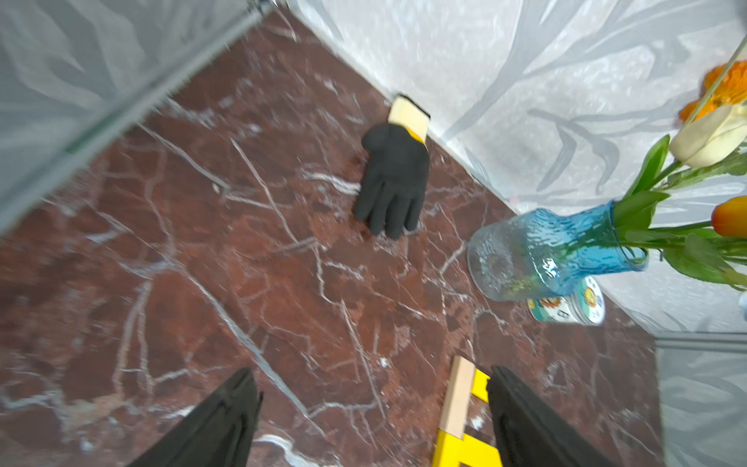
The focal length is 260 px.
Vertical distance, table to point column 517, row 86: 5.3 inches
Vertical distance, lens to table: 12.6 inches
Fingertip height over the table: 8.8 inches
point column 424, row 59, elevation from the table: 2.6 inches
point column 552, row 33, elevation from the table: 7.9 inches
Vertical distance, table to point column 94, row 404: 0.0 inches
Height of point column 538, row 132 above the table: 4.4 inches
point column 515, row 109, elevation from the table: 4.3 inches
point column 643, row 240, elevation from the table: 8.4 inches
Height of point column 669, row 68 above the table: 10.3 inches
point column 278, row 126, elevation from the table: 0.0 inches
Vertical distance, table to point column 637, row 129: 8.1 inches
